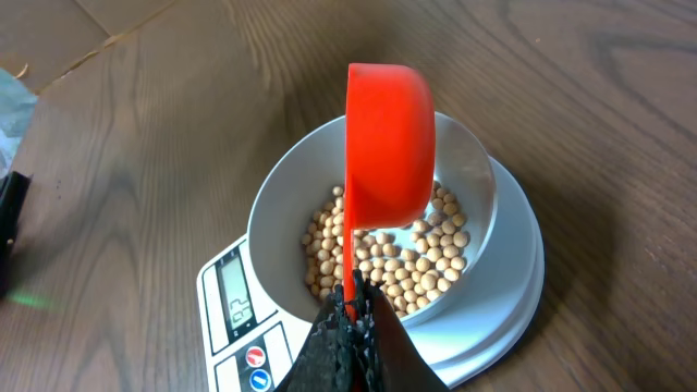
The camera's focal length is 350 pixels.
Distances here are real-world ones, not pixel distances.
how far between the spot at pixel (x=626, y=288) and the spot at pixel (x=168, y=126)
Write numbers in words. four hundred eighty-four millimetres
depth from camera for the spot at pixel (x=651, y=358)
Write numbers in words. one hundred sixty millimetres
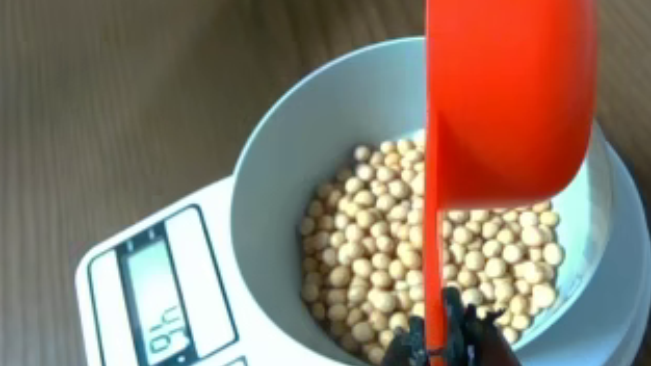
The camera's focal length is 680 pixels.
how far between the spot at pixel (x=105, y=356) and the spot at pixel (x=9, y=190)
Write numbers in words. one hundred twenty-five millimetres
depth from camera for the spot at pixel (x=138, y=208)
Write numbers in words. three hundred thirty-nine millimetres
